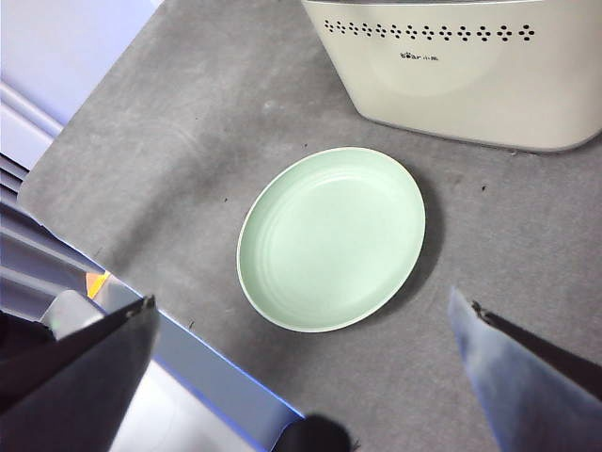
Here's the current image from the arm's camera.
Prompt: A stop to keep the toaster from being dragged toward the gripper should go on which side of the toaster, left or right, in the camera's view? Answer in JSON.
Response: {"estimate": "left"}

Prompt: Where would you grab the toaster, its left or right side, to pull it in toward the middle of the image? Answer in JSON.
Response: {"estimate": "left"}

